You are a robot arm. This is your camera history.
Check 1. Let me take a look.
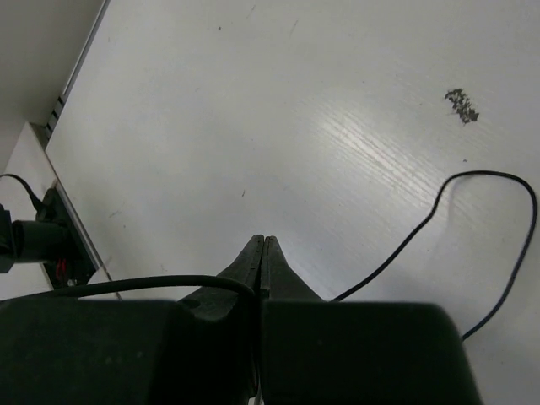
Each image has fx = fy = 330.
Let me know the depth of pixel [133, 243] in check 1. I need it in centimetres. 42.0 centimetres
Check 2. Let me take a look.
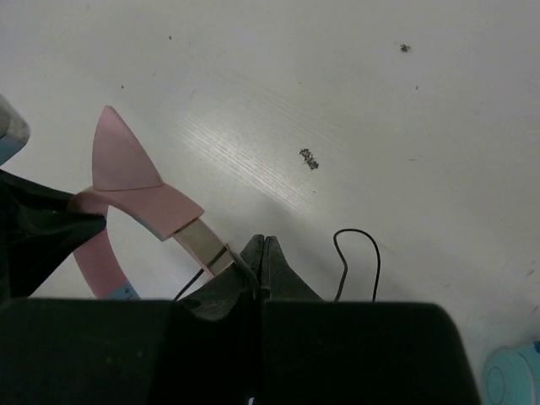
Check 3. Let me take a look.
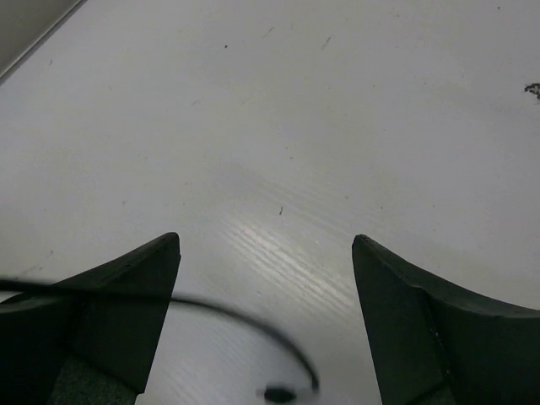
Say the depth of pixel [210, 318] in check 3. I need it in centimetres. 22.1 centimetres
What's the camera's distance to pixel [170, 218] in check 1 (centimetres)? 38.5 centimetres
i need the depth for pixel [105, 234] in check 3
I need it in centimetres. 27.4 centimetres
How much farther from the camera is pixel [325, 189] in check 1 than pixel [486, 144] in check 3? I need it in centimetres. 5.6 centimetres
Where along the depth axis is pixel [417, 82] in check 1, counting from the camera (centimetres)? 24.7 centimetres
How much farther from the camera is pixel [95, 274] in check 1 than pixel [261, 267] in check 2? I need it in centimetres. 34.7 centimetres
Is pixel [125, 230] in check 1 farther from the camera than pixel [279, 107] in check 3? yes
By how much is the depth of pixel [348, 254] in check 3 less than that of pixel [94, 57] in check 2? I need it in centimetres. 24.1 centimetres
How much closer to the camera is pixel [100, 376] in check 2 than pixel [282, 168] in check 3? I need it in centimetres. 22.8 centimetres
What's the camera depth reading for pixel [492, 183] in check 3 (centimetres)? 21.1 centimetres
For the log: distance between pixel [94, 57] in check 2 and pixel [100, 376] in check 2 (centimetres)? 53.4 centimetres
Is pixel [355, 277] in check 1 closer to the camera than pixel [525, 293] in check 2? yes
